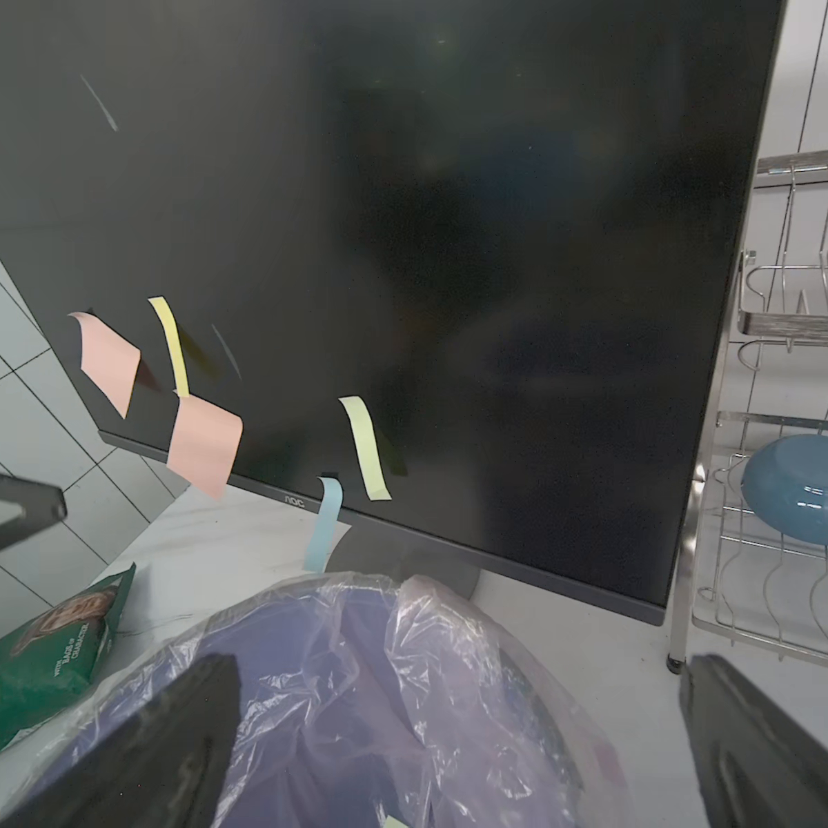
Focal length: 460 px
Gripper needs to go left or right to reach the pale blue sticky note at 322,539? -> left
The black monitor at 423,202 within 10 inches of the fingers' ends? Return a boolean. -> true
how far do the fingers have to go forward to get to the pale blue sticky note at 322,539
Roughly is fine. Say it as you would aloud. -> nine inches
